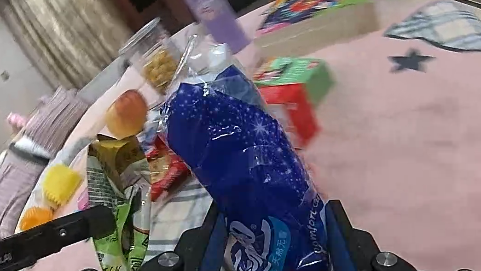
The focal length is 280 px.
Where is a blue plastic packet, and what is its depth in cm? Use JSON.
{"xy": [218, 125], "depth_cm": 9.8}
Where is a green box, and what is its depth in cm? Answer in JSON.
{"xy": [310, 73], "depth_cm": 27.2}
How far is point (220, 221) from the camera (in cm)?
10.2
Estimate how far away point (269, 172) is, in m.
0.10
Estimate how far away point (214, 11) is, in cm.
49.1
